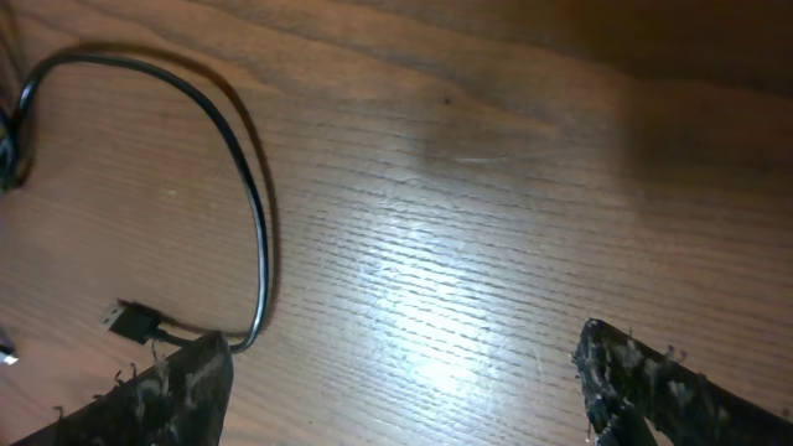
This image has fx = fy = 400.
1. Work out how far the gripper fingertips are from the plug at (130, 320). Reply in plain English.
Something like 188 mm.
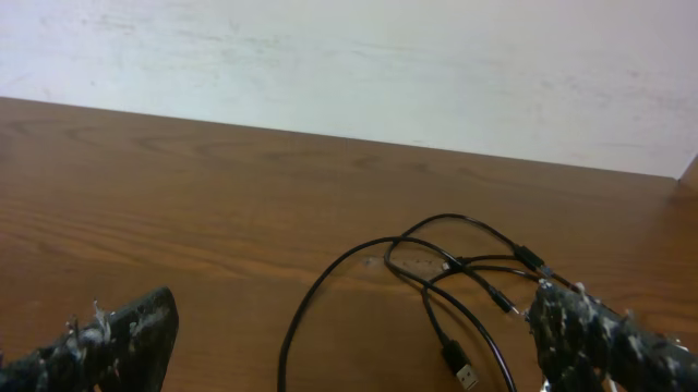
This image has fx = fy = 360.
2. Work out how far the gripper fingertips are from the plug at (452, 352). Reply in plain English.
Something like 207 mm.
